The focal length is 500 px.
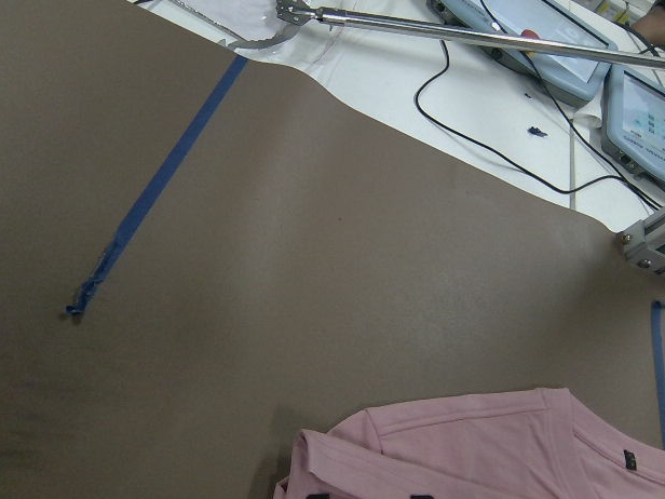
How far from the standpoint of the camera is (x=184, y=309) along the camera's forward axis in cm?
29.1

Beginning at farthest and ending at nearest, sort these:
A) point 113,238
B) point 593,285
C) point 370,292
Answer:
point 593,285, point 370,292, point 113,238

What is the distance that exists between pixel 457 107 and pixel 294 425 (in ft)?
1.664

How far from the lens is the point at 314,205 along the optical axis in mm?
361

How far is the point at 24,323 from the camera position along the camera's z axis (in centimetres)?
26.0

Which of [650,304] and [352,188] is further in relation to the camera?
[650,304]

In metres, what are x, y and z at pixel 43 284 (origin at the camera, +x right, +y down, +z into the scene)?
(-0.157, 0.019, 0.273)

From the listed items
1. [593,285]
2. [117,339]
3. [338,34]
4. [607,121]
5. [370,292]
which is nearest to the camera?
[117,339]

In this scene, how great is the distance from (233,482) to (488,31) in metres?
0.680

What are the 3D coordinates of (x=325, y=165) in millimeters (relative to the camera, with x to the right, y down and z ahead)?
(-5, -64, 385)

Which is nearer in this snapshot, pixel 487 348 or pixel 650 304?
pixel 487 348

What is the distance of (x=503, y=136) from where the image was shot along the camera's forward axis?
658mm

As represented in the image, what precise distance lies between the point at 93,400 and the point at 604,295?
38.1cm

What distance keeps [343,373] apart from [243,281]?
0.274 ft

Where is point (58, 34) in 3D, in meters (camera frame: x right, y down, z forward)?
(-0.199, -0.157, 0.366)

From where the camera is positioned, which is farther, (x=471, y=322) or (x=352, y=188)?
(x=352, y=188)

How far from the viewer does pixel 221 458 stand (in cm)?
25.7

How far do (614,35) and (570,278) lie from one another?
2.489 feet

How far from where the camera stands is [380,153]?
411 millimetres

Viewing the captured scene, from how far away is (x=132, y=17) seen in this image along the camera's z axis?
39.8 centimetres

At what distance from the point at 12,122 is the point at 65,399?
0.598 feet

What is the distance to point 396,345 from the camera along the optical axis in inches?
12.80

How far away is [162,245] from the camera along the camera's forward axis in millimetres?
307
